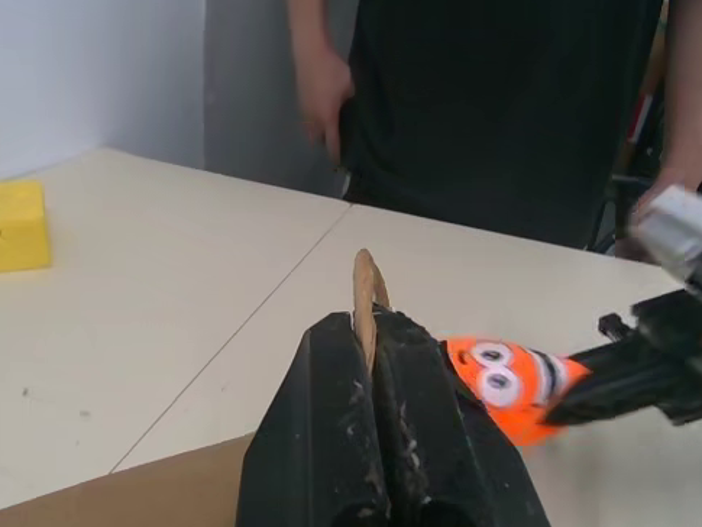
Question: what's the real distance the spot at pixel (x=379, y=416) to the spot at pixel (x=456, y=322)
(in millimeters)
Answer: It's about 438 millimeters.

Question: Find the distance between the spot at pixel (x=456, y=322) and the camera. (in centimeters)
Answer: Somewhere near 49.7 centimeters.

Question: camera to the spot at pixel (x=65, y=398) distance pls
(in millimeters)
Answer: Close to 358 millimeters.

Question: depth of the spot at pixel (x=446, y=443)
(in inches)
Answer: I'd estimate 2.4 inches.

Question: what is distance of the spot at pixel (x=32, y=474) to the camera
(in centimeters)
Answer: Close to 30.2 centimeters.

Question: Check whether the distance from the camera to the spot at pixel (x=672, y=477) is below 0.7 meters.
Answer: Yes.

